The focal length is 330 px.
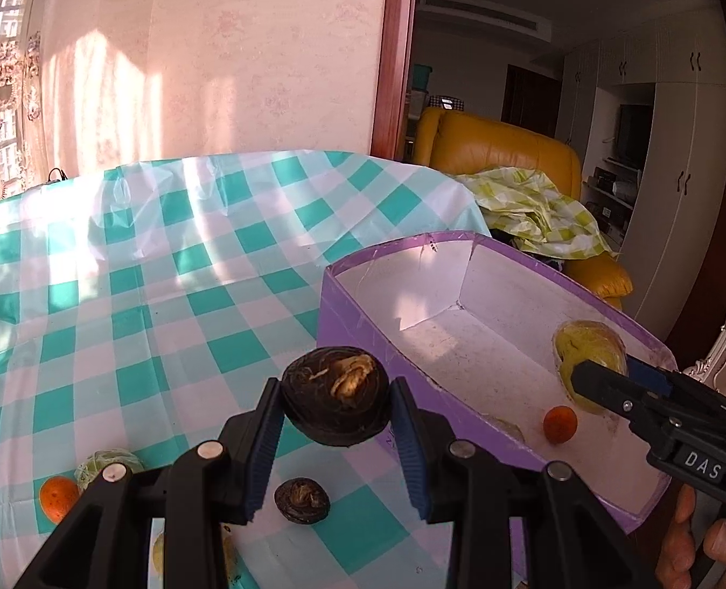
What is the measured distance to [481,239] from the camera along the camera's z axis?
1.342 feet

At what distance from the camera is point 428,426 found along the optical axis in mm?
88

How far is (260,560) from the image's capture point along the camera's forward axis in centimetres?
16.5

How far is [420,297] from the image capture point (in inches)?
16.42

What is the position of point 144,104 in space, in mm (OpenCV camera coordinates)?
(-715, -654, 797)

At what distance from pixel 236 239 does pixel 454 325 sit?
371 mm

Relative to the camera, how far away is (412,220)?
0.482 m

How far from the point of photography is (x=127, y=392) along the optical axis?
0.261m

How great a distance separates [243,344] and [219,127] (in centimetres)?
79.4

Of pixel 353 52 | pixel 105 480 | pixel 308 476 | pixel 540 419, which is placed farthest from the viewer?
pixel 353 52

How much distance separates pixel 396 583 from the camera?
0.536ft

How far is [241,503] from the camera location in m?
0.060

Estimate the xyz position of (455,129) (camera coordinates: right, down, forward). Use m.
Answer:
(0.424, -0.739, 1.325)

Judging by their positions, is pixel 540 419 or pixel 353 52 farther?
pixel 353 52

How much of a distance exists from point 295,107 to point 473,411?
0.871 metres

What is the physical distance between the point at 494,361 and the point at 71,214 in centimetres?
67.8

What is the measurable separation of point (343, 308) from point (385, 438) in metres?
0.110

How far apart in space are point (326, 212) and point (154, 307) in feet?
1.068

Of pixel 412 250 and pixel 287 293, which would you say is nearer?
pixel 412 250

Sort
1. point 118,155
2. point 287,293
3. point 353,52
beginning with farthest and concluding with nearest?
point 118,155
point 353,52
point 287,293

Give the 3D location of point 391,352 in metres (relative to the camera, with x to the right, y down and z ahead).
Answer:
(0.018, 0.035, 0.202)

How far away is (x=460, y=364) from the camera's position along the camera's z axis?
369mm

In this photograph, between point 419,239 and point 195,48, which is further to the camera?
point 195,48
